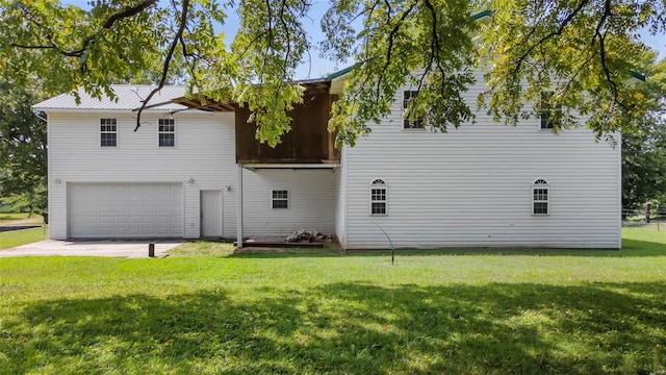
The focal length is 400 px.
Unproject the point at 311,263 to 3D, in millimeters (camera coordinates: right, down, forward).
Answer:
(-526, 1861, 9922)

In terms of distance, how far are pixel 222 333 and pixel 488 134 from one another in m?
11.4

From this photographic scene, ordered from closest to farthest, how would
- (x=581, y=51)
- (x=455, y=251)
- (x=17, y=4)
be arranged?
(x=17, y=4) → (x=581, y=51) → (x=455, y=251)

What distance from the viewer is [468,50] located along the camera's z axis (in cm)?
645

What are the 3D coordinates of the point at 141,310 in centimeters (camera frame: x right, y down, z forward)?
(-228, 146, 478)

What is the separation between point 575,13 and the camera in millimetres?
6492

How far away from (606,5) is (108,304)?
27.4ft

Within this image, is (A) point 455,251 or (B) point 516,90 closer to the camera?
(B) point 516,90

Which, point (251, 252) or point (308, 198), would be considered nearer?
point (251, 252)

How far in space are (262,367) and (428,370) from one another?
1.38 meters

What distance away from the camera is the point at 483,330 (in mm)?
4164

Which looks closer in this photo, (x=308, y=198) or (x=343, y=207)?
(x=343, y=207)

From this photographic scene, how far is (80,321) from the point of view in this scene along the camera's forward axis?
4.35 metres

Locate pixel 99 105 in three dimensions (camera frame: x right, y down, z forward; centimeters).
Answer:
(-932, -326, 1605)

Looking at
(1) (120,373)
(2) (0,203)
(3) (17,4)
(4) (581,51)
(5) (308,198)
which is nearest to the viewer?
(1) (120,373)

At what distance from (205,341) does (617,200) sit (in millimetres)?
14028

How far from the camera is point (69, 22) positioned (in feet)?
19.2

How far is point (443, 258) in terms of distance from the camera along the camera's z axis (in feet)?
35.1

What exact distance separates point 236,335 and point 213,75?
18.2 ft

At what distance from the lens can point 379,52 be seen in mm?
6703

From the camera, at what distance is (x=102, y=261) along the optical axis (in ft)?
32.8

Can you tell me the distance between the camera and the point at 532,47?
23.7 feet

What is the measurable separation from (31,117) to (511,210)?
32574 mm
